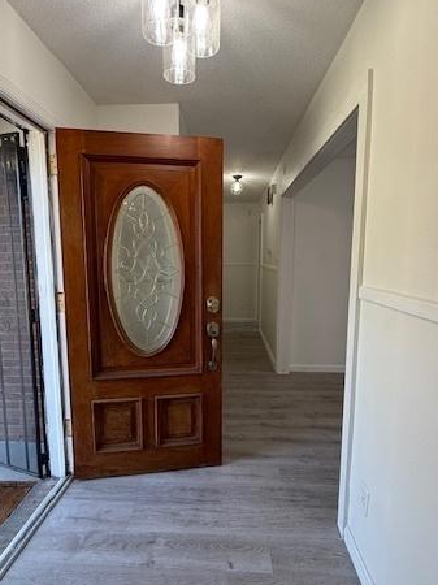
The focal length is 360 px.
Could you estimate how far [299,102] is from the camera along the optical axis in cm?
265

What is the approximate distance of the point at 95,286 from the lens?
214cm

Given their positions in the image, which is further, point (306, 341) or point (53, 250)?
point (306, 341)

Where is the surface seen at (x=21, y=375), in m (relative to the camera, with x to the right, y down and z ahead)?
(-1.26, 0.53, 2.29)

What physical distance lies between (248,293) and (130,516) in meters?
5.98

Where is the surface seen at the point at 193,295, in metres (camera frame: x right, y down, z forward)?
(-0.16, 0.02, 2.28)

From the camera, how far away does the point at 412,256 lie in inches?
47.9

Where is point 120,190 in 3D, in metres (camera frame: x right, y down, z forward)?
(-0.58, -0.59, 2.12)

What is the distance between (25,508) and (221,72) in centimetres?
277

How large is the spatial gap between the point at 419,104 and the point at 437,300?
0.63 metres

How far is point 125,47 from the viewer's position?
6.34 ft

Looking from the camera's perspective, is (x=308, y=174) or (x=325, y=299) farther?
(x=325, y=299)

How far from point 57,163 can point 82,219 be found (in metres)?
0.33

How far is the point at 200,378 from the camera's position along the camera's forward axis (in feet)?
7.60

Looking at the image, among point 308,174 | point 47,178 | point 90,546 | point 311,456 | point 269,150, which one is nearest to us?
point 90,546

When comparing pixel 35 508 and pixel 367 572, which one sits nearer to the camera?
pixel 367 572

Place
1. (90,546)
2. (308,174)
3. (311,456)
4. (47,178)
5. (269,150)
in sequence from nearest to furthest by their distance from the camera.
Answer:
(90,546) → (47,178) → (311,456) → (308,174) → (269,150)

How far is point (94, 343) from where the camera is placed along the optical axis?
216 centimetres

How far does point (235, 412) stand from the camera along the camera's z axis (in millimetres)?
3270

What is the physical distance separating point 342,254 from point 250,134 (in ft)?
5.73

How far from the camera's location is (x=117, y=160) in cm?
210

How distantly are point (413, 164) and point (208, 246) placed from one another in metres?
1.26

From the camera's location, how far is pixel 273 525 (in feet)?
6.15
